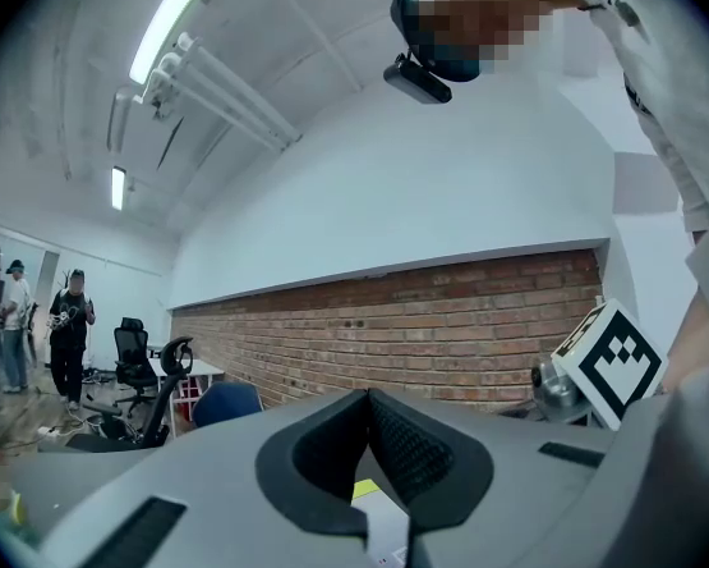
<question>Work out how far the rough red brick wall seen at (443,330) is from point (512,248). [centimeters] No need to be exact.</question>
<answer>41 cm</answer>
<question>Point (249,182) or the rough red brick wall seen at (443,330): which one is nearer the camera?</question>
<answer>the rough red brick wall seen at (443,330)</answer>
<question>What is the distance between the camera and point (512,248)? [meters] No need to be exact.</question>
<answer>0.57 m</answer>
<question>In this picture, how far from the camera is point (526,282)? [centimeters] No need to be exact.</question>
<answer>61 cm</answer>
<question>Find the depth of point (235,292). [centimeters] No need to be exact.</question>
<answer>142 cm</answer>
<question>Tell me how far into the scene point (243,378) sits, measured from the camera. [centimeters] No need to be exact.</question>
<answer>138 cm</answer>
